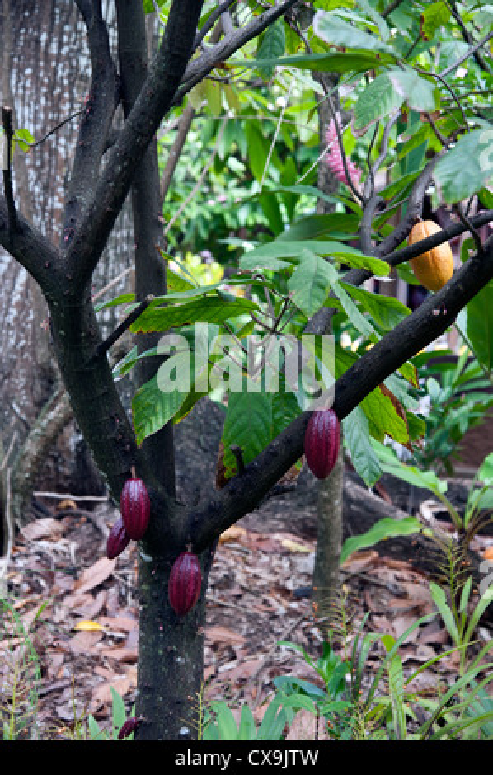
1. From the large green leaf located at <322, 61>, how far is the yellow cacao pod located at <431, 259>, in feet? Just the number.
3.1
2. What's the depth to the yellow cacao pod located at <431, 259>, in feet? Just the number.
9.9
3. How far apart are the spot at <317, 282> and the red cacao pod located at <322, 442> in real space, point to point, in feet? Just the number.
1.7
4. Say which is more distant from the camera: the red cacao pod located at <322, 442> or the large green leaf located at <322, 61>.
red cacao pod
